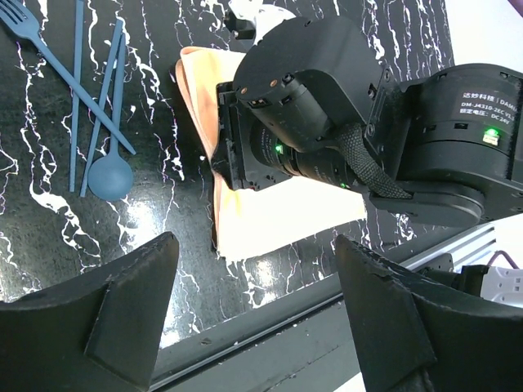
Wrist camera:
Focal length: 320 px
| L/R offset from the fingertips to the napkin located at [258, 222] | left by 0.4 cm |
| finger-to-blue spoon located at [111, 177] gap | 22.3 cm |
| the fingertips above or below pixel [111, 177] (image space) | below |
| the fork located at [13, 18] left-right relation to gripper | left |
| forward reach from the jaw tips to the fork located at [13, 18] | 21.8 cm |
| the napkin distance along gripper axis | 15.9 cm |
